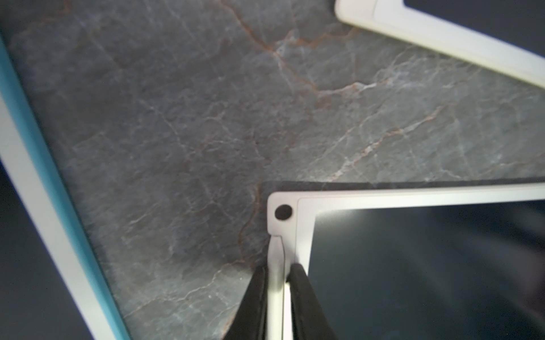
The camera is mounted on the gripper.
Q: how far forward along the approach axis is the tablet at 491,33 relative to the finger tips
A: Approx. 24 millimetres.
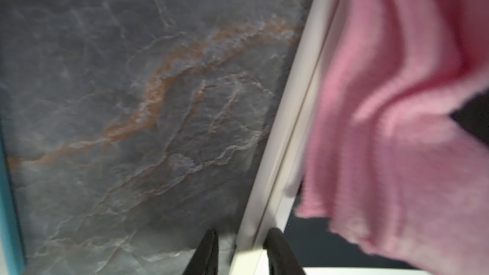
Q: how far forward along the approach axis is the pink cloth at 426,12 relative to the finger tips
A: Approx. 10 millimetres.
